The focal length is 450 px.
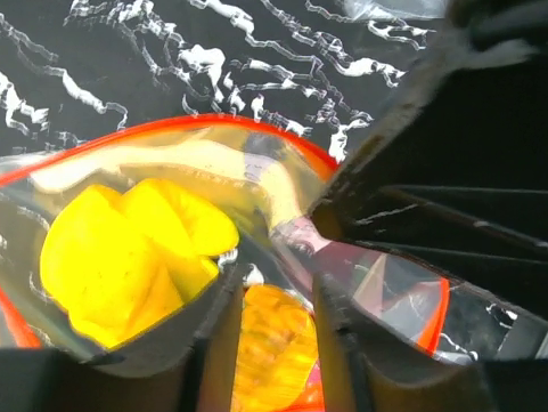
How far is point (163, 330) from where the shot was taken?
3.56 inches

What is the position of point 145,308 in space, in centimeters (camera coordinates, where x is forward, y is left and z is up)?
(15.2, 4.4, -3.5)

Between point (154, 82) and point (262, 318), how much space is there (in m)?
0.290

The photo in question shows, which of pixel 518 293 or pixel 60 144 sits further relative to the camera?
pixel 60 144

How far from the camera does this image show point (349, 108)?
1.313 ft

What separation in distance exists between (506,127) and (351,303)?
57mm

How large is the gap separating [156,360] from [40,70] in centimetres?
38.7

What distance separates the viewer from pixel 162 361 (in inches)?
2.84

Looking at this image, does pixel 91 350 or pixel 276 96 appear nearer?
pixel 91 350

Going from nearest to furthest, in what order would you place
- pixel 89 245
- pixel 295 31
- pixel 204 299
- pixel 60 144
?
pixel 204 299 < pixel 89 245 < pixel 60 144 < pixel 295 31

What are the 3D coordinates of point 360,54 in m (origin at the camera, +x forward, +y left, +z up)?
(0.415, -0.080, 0.140)

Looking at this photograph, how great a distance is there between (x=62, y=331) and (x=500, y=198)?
0.336m

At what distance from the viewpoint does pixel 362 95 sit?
0.405 meters

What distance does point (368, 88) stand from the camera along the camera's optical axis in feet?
1.335

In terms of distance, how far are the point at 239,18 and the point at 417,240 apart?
0.361 m

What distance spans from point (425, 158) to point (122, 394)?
0.213 ft

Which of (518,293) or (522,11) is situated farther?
(518,293)

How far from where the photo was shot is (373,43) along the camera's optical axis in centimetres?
41.9

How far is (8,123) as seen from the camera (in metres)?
0.371

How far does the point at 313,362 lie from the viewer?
0.169 m

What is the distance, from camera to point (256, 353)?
0.533 feet

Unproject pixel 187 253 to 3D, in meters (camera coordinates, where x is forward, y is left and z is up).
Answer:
(0.160, 0.031, -0.017)

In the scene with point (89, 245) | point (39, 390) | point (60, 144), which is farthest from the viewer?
point (60, 144)
